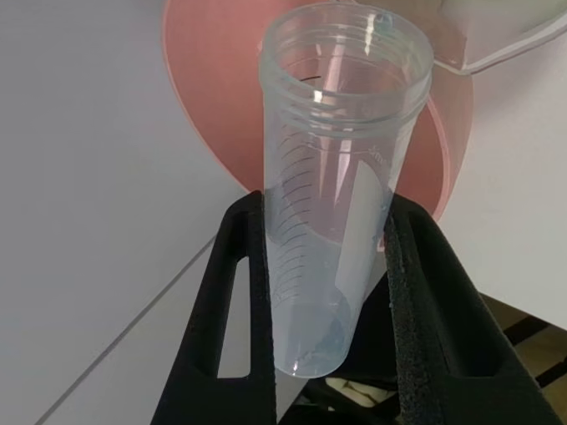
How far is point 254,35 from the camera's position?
280 millimetres

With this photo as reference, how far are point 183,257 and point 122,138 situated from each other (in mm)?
123

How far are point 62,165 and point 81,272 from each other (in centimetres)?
7.7

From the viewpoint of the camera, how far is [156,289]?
421mm

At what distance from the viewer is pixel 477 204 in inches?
12.75

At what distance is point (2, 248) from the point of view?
303 millimetres

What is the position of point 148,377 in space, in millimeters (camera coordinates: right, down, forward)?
(-113, 139, 447)

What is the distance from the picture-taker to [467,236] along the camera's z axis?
1.146ft

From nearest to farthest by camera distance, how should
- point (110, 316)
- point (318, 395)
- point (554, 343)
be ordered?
point (110, 316) < point (318, 395) < point (554, 343)

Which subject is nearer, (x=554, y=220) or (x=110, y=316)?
(x=554, y=220)

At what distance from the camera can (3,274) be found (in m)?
0.31

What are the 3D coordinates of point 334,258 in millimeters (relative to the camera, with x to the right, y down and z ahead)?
(12, 11, 125)

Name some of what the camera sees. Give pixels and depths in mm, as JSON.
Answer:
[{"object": "test tube", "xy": [335, 184], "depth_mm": 111}]

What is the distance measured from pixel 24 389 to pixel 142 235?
12.7cm

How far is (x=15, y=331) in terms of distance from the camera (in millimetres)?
327

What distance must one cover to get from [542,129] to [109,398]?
14.02 inches

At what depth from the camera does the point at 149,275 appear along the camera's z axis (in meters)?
0.41

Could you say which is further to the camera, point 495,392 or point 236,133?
point 236,133
